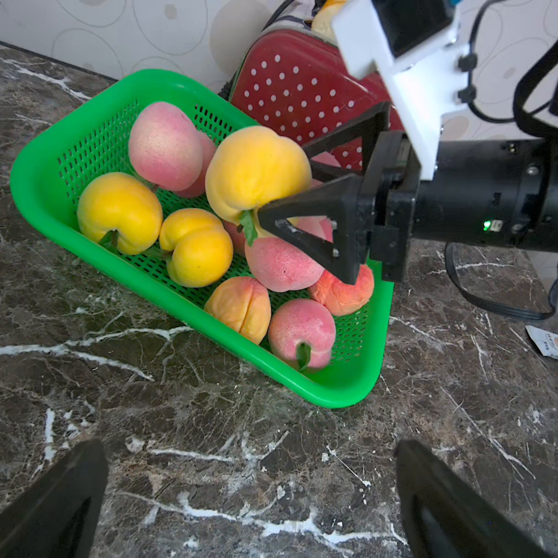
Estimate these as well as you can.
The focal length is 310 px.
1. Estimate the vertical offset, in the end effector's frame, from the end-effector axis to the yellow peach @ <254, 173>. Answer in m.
0.05 meters up
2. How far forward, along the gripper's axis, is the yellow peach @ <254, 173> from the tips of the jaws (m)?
0.17 meters
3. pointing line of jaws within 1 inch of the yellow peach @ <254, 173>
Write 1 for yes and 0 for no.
0
